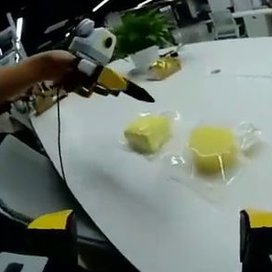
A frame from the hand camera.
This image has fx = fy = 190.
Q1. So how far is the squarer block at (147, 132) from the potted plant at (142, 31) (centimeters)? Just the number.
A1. 67

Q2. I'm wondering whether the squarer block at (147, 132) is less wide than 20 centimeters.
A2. Yes

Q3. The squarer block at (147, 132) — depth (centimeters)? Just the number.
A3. 39

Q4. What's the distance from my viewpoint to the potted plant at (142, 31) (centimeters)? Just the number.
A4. 85

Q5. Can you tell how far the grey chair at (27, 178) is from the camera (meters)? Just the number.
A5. 0.36

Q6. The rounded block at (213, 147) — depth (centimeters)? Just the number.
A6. 29

